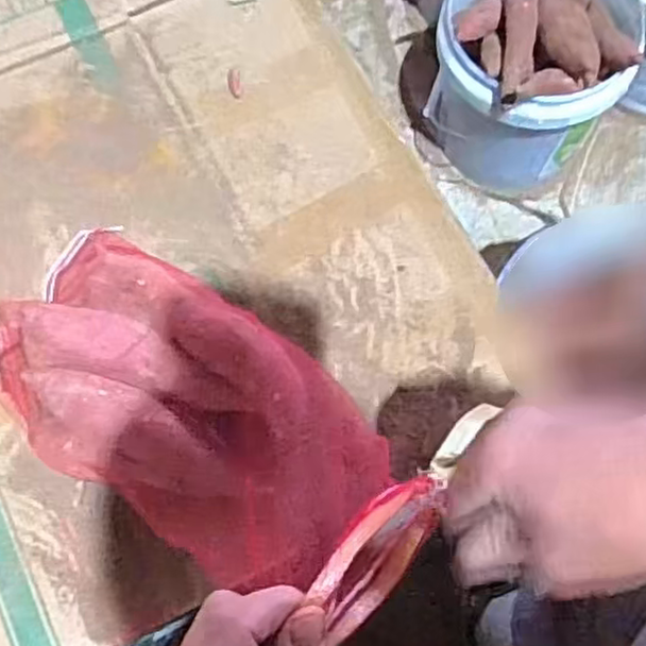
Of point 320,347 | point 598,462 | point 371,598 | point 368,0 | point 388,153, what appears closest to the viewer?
point 598,462

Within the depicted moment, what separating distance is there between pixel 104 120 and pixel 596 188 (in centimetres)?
62.7

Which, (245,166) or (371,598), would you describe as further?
(245,166)

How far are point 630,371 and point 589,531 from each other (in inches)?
18.49

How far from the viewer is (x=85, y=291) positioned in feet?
1.758

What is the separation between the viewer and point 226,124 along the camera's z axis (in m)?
0.605

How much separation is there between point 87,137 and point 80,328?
0.215 meters

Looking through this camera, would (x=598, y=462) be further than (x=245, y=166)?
No

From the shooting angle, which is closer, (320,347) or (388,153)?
(320,347)

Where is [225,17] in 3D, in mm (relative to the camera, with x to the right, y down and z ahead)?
(-81, -253, 641)

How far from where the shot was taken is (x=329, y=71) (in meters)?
0.615

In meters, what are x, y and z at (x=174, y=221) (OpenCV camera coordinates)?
(-0.114, -0.077, 0.580)

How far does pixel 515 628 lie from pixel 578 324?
299mm

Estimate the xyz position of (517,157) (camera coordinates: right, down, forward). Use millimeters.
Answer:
(234, -195, 895)

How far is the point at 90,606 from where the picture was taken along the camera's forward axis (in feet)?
1.558

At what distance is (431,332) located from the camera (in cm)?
53.6

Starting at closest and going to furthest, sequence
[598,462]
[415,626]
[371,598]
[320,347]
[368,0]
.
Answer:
1. [598,462]
2. [371,598]
3. [320,347]
4. [415,626]
5. [368,0]

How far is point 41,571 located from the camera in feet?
1.580

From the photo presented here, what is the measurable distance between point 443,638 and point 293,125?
50.0cm

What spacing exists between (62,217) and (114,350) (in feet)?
0.567

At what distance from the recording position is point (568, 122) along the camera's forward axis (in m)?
0.781

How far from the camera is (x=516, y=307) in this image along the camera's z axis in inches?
29.74

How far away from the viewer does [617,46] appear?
758 mm
